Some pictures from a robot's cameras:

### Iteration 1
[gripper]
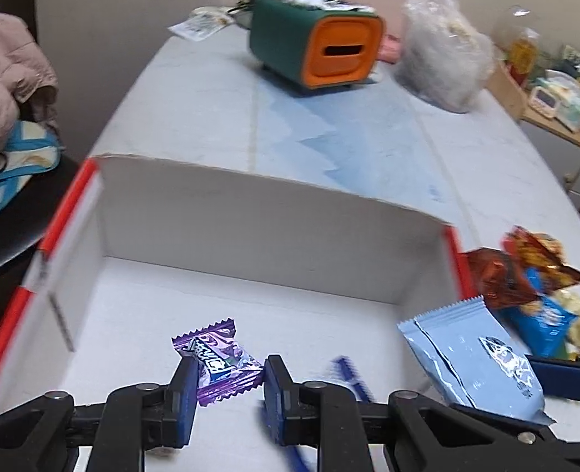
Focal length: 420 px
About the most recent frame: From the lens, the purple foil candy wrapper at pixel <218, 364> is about 14.9 centimeters away.

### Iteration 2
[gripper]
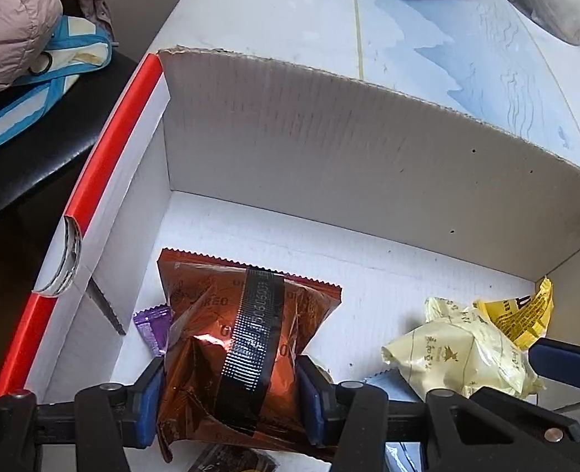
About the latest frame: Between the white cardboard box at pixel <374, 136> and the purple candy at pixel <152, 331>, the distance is 15.2 centimeters.
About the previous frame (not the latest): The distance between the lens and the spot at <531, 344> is 37.7 centimeters.
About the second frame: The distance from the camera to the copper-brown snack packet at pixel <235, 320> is 12.8 centimeters.
